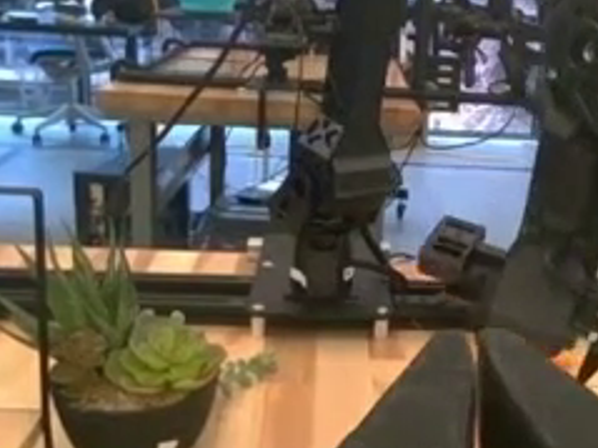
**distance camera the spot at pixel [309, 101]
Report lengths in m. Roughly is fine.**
1.8m.

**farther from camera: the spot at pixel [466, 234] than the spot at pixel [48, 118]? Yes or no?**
No.

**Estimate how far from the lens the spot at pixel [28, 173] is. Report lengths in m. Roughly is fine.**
3.7m.

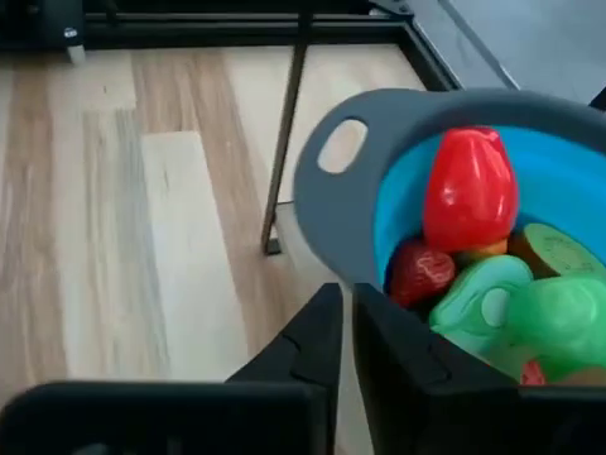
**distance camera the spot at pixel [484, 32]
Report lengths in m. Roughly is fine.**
2.3m.

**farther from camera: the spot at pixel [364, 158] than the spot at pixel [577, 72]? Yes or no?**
No.

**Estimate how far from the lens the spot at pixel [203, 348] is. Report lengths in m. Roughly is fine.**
0.2m.

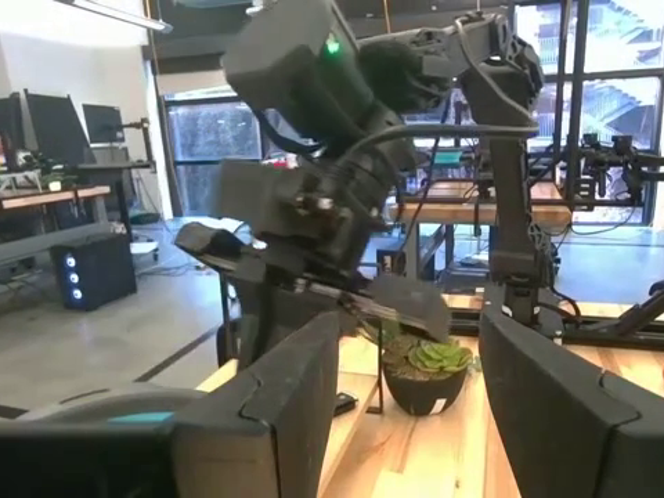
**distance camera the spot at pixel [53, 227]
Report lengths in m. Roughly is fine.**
3.5m.

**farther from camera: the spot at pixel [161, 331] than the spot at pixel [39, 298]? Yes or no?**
No.

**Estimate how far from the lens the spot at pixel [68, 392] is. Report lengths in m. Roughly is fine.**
2.3m.

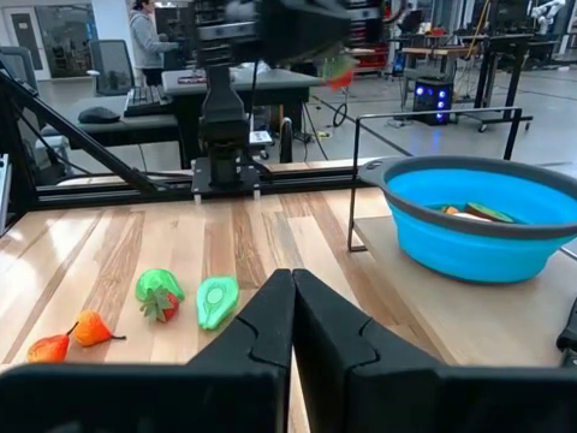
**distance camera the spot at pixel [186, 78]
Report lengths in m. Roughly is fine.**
1.2m.

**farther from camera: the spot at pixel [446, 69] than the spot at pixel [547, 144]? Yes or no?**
Yes.

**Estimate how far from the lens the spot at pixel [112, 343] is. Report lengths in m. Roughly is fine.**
0.4m.

